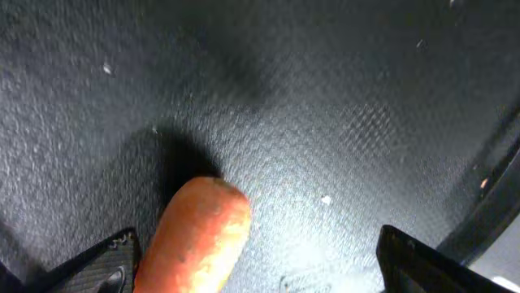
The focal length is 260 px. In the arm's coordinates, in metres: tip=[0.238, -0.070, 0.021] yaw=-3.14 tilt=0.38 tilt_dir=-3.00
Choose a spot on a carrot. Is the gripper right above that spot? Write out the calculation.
Carrot: pixel (195, 239)
Going straight down, the gripper lands at: (252, 229)
Gap right in the picture: about -0.021 m
Gap up in the picture: about 0.004 m
Picture right, in the arm's axes = (cos(yaw), sin(yaw)) = (cos(-3.14), sin(-3.14)) = (-1.000, -0.002)
Picture up, in the arm's axes = (-sin(yaw), cos(yaw)) = (0.002, -1.000)
Move = gap right * picture right + gap up * picture up = -0.021 * (-1.000, -0.002) + 0.004 * (0.002, -1.000) = (0.021, -0.004) m
Target = tip + move = (0.238, -0.070) + (0.021, -0.004) = (0.259, -0.074) m
Distance to move = sqrt(0.021^2 + (-0.004)^2) = 0.021 m
Lined up (within 0.02 m)? 0.021 >= 0.02, so no
